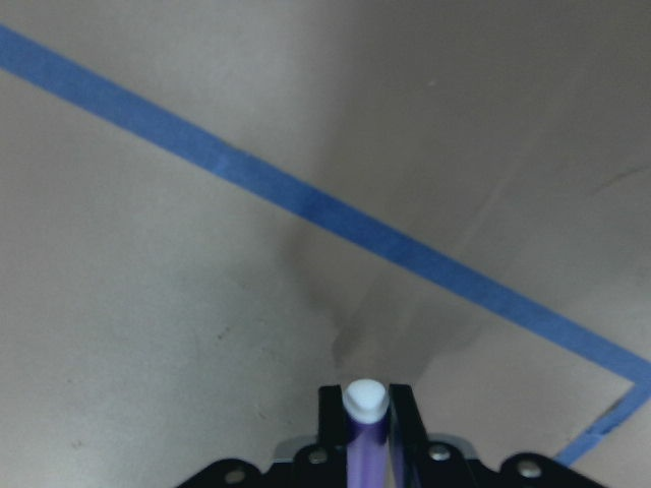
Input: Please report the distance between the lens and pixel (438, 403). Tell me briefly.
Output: Relative to the camera, pixel (438, 403) sits at a depth of 6.8 inches.
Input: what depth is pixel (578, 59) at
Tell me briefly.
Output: Looking through the camera, pixel (578, 59) is about 4.6 inches away.
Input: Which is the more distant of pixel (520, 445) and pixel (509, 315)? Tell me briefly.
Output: Out of pixel (520, 445) and pixel (509, 315), the one further from the camera is pixel (520, 445).
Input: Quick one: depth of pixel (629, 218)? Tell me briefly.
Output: Pixel (629, 218) appears at a camera distance of 5.5 inches.
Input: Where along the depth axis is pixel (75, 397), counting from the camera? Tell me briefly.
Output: Looking through the camera, pixel (75, 397) is about 6.6 inches away.
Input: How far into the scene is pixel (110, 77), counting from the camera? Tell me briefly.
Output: The camera sees pixel (110, 77) at a depth of 4.6 inches.
